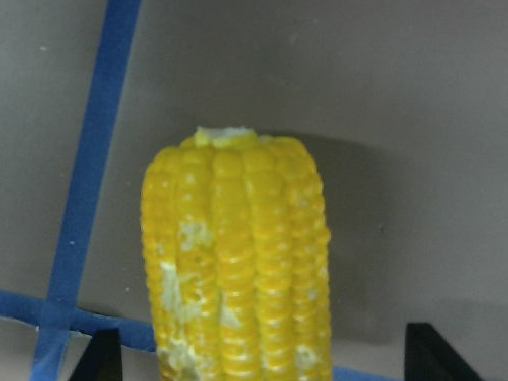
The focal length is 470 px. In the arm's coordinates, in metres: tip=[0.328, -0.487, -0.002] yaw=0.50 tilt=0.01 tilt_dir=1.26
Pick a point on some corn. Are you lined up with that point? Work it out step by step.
Corn: at (235, 232)
Going straight down, the gripper lands at: (259, 335)
Error right in the image ≈ -0.009 m
Error up in the image ≈ 0.048 m
Image right, in the arm's axes = (cos(yaw), sin(yaw)) = (cos(0.50), sin(0.50)) = (0.878, 0.479)
Image up, in the arm's axes = (-sin(yaw), cos(yaw)) = (-0.479, 0.878)
Move = error right × image right + error up × image up = -0.009 × (0.878, 0.479) + 0.048 × (-0.479, 0.878) = (-0.031, 0.038) m
New position = tip + move = (0.328, -0.487) + (-0.031, 0.038) = (0.297, -0.449) m
Distance to move = √((-0.031)² + 0.038²) = 0.049 m
Lined up (within 0.02 m)? 0.049 ≥ 0.02, so no
